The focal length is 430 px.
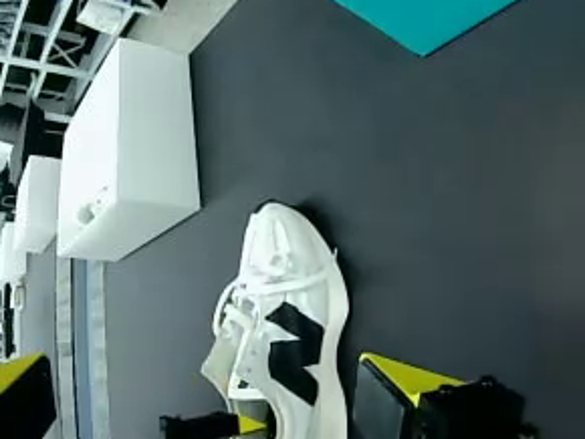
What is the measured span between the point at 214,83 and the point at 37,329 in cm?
165.0

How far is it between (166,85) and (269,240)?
0.39 metres

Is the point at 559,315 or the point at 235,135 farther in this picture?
the point at 235,135

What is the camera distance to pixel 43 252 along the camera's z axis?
5.426 ft

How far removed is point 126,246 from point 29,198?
90.6cm

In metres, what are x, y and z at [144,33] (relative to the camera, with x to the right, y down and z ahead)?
(-1.177, -1.559, 3.111)

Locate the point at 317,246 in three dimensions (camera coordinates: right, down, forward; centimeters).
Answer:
(2.5, 2.7, 41.6)

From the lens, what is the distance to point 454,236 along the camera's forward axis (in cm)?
34.0

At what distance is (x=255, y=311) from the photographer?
397 millimetres

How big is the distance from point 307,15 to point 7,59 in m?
4.01

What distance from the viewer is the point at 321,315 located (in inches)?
15.50

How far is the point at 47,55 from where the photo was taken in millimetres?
3426

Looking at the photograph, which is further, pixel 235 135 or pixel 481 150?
pixel 235 135

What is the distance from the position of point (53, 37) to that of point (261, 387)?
406.3 centimetres

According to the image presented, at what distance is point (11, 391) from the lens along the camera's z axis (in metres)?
0.08

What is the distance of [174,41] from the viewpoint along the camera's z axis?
265.8 centimetres

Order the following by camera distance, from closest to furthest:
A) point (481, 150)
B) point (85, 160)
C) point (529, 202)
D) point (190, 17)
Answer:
point (529, 202) < point (481, 150) < point (85, 160) < point (190, 17)

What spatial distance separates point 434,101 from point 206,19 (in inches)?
92.98

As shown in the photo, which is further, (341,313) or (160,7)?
(160,7)

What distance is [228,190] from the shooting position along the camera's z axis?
592 mm

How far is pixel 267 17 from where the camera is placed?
562 millimetres

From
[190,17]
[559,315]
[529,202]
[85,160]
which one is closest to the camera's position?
[559,315]

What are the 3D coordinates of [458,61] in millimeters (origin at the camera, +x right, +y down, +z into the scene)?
(155, -138, 343)
